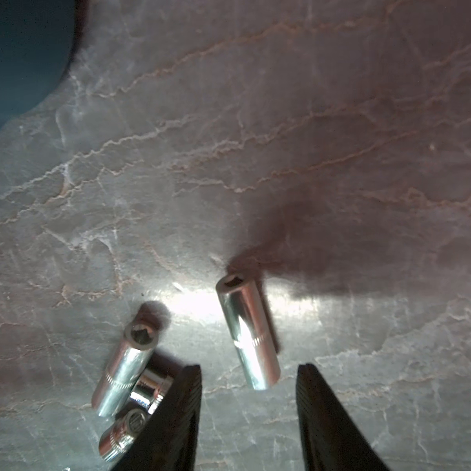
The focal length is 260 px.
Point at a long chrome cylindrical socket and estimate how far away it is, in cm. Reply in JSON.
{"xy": [240, 300], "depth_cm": 10.9}
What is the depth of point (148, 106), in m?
0.104
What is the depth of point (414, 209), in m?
0.103
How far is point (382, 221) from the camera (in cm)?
10.6
